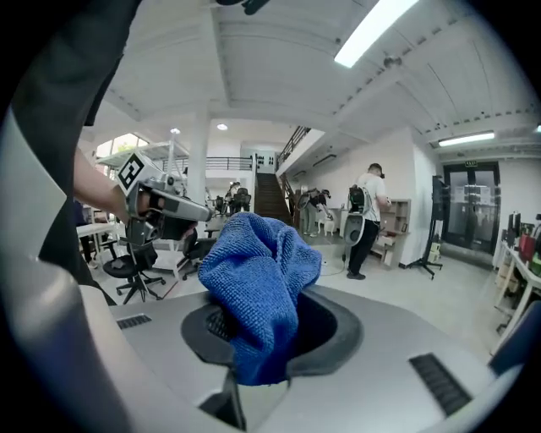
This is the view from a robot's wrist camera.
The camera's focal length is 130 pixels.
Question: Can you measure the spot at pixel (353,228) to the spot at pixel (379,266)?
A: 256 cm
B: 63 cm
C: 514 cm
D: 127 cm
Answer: D

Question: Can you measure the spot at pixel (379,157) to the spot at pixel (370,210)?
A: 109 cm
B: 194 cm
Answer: B

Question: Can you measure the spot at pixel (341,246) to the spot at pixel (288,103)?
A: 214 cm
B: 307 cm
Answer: B

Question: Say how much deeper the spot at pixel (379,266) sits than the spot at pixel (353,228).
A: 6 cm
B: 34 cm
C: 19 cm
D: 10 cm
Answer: B

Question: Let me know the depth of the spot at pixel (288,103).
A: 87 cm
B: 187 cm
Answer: B

